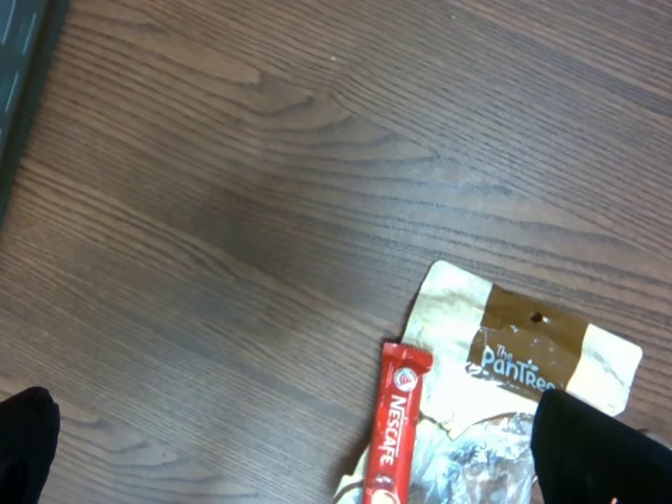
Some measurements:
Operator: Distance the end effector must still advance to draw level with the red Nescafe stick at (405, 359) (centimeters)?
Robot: Approximately 17.5 centimeters.
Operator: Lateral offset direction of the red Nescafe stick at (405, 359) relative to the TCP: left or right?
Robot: Right.
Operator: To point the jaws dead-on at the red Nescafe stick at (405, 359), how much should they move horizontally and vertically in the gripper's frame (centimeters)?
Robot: Right: 7.8 centimeters / down: 12.8 centimeters.
